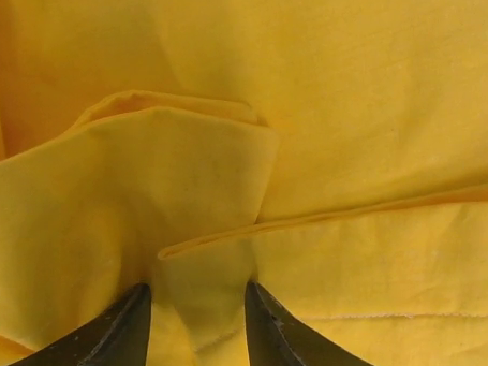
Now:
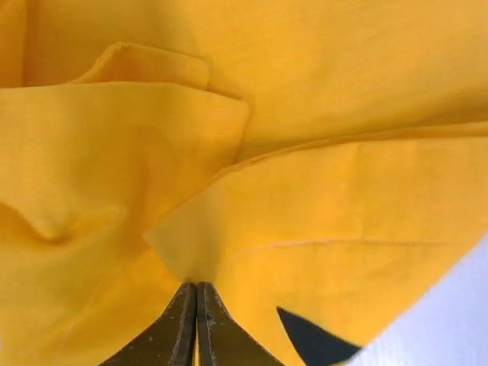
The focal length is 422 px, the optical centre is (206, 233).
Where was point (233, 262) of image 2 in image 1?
hidden
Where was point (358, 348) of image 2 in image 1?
out of view
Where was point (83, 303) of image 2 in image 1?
out of view
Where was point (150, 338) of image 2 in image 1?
on the gripper
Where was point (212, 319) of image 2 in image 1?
on the gripper
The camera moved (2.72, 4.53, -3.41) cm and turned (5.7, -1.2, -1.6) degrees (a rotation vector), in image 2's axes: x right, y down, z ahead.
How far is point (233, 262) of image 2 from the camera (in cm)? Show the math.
Same point in image 1: hidden, so can't triangulate
Depth by eye ≈ 18.8 cm
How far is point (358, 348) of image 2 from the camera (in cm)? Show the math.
Same point in image 1: out of view, so can't triangulate
Depth by eye ≈ 19.4 cm
